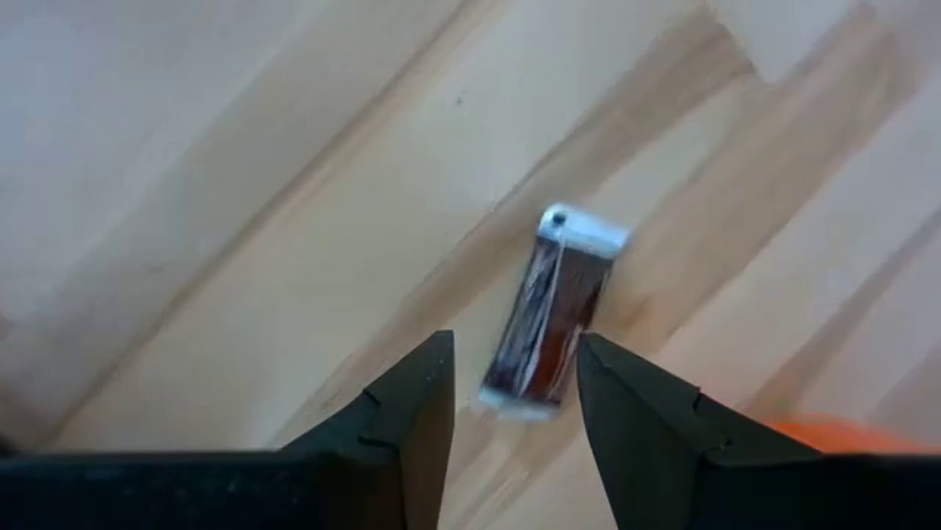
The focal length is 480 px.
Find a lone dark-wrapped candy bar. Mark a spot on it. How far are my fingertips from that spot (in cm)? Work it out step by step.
Where the fingertips would meet: pixel (518, 352), depth ≈ 11.0 cm
Lone dark-wrapped candy bar: pixel (552, 324), depth ≈ 16.5 cm
Ahead = object depth - fingertip depth = 16.5 - 11.0 = 5.5 cm
Right of the fingertips ≈ 1.7 cm
Down from the fingertips ≈ 0.0 cm
Distance = √(ahead² + right² + down²) = √(5.5² + 1.7² + 0.0²) = 5.8 cm
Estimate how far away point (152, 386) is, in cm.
16.6
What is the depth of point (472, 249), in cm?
17.2
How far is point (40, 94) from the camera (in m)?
0.148
